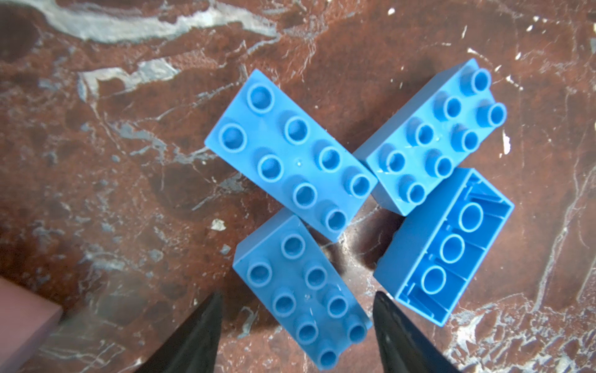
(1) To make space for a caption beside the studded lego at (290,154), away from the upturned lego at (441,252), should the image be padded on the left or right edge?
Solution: left
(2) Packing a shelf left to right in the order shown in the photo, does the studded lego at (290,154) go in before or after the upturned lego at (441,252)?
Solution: before
